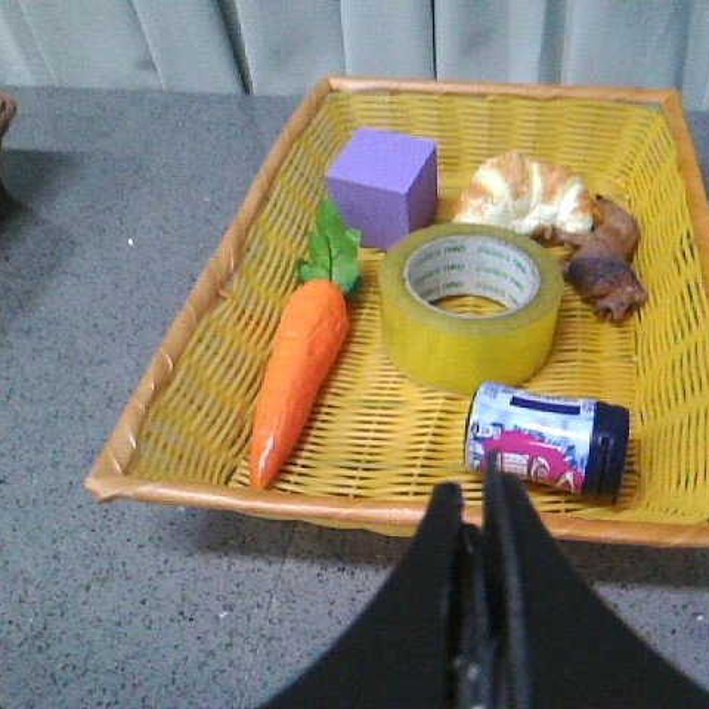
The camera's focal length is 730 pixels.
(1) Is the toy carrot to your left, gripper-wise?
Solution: Yes
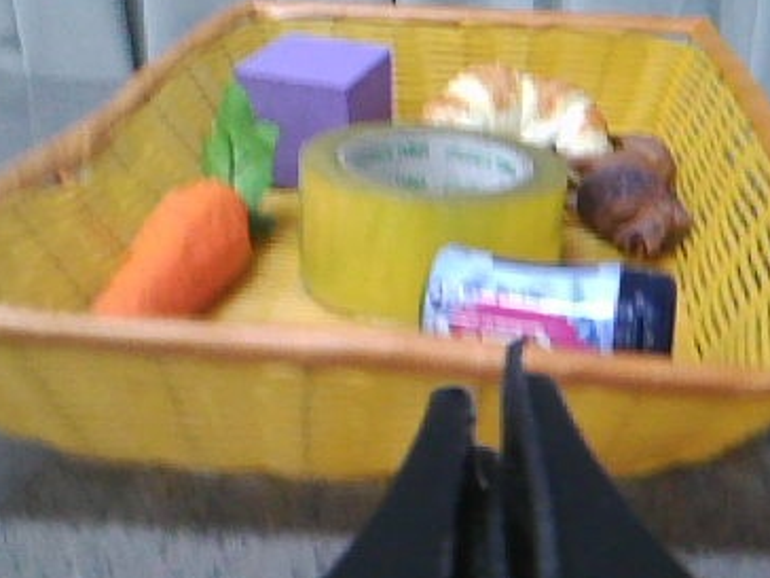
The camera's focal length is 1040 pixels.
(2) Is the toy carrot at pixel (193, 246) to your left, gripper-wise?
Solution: Yes
